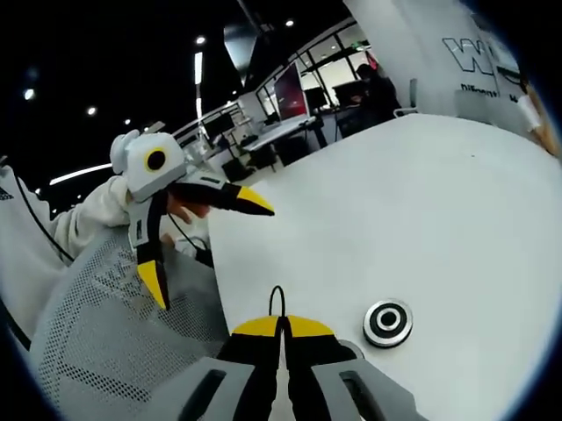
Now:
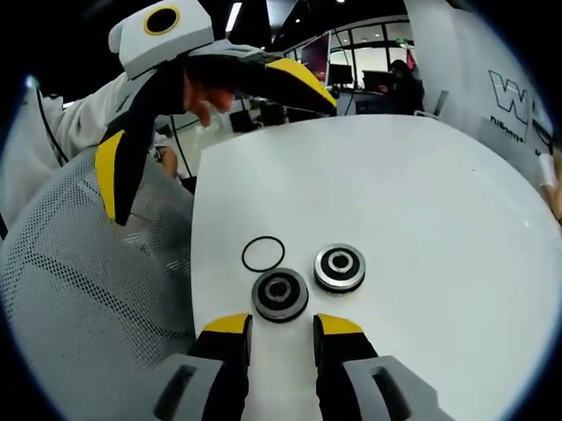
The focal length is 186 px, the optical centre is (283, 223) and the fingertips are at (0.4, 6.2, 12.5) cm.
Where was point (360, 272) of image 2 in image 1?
[408, 323]
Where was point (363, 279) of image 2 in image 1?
[412, 326]
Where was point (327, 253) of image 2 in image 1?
[375, 313]
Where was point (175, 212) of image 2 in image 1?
[198, 292]
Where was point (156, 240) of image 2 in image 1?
[190, 327]
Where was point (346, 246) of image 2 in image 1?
[390, 300]
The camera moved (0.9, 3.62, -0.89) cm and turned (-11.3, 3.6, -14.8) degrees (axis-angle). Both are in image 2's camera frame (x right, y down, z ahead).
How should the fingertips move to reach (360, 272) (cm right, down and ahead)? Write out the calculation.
Same point in image 1: (408, 323)
Lens distortion: too large to triangulate
Depth ≈ 13.1 cm
Right of the camera ≈ 5.9 cm
Down from the camera ≈ 3.8 cm
From the fingertips = (right, down, depth) - fingertips = (5.9, 3.8, 13.1) - (0.4, 6.2, 12.5) = (5.5, -2.4, 0.6) cm
If I closed now, would that point be between the fingertips? no
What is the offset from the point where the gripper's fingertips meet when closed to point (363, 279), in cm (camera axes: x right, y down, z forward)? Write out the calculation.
Same point in image 1: (412, 326)
Lens distortion: too large to triangulate
Depth ≈ 13.6 cm
Right of the camera ≈ 6.6 cm
Down from the camera ≈ 4.6 cm
From the fingertips = (right, down, depth) - fingertips = (6.6, 4.6, 13.6) - (0.4, 6.2, 12.5) = (6.2, -1.6, 1.1) cm
If I closed now, would that point be between the fingertips? no
